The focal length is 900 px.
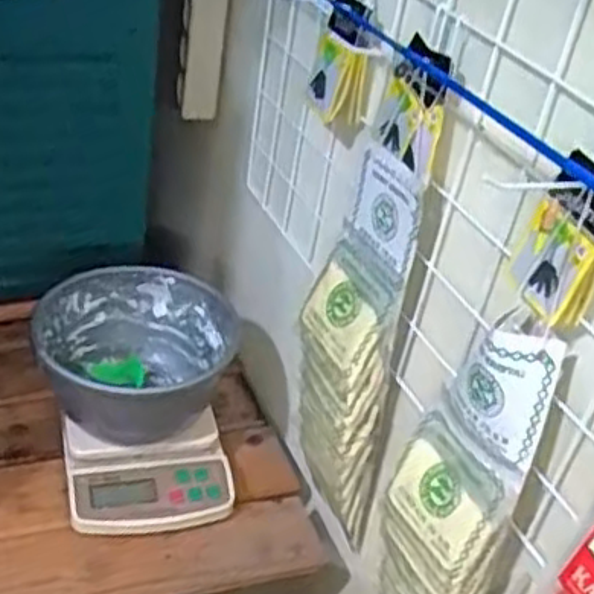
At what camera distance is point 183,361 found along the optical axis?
0.948m

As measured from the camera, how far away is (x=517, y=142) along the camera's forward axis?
59.4 cm

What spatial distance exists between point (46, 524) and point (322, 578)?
27.5 centimetres

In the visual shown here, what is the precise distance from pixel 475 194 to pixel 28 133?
560mm

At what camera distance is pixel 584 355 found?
22.86 inches

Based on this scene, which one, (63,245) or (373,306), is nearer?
(373,306)

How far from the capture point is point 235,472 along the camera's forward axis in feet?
3.011

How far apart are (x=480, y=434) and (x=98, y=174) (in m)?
0.625

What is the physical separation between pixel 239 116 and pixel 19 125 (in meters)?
0.253

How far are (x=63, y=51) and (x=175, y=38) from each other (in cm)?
11.7

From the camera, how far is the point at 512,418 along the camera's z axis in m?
0.585

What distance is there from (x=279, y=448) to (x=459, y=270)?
346 mm

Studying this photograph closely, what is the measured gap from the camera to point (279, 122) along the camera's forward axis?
2.819 feet

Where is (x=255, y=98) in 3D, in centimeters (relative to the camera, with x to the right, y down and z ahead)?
(-4.2, -19.9, 90.4)

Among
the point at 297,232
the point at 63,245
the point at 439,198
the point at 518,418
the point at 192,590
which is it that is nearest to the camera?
the point at 518,418

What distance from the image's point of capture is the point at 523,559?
65.4cm

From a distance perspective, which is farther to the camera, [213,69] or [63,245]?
[63,245]

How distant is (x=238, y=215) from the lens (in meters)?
1.018

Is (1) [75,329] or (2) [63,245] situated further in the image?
(2) [63,245]

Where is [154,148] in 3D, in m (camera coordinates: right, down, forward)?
(-0.166, -0.173, 1.040)

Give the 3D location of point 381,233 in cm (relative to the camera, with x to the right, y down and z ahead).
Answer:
(6.5, -4.9, 70.5)

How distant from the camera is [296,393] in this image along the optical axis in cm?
85.4

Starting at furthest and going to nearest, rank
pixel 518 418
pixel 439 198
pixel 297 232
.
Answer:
pixel 297 232 > pixel 439 198 > pixel 518 418
